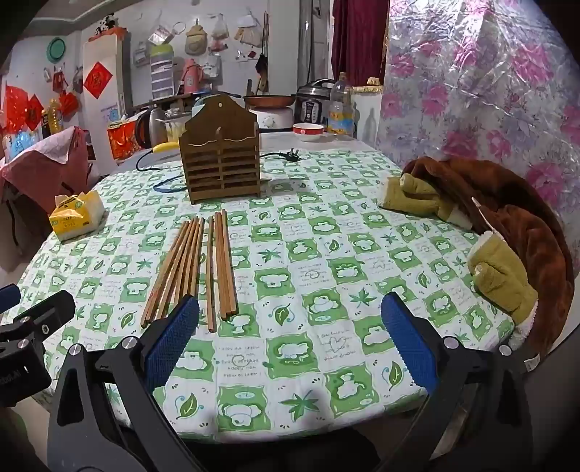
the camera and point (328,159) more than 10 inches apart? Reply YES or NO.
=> YES.
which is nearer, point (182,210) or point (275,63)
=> point (182,210)
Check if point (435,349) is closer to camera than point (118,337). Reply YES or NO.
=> YES.
